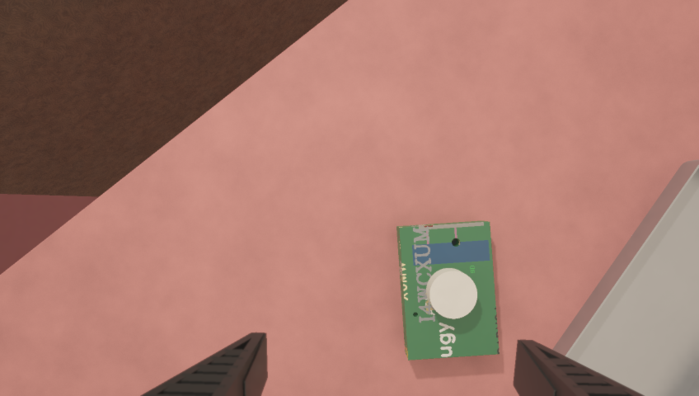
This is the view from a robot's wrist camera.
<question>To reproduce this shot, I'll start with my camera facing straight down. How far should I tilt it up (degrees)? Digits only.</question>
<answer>1</answer>
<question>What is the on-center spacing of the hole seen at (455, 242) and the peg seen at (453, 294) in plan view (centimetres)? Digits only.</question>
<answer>4.6</answer>
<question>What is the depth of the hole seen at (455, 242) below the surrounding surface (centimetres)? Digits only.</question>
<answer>1.3</answer>
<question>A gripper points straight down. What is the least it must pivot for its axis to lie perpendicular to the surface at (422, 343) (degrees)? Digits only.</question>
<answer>0</answer>
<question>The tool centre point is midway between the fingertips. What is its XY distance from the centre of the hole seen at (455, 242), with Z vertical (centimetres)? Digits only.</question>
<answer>8.8</answer>
